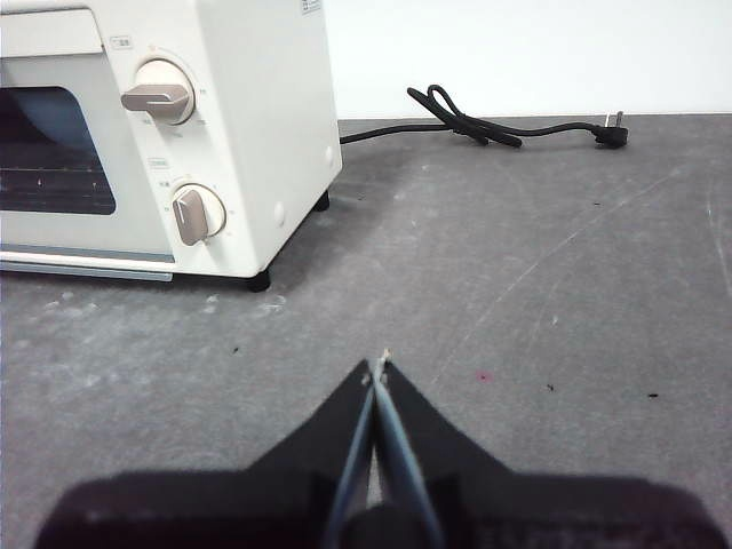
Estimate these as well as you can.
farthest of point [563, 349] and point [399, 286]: point [399, 286]
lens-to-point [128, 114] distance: 30.5 cm
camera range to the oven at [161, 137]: 30.9 cm
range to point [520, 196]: 50.1 cm
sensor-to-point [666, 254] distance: 39.2 cm
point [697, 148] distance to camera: 57.1 cm
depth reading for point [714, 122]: 63.7 cm
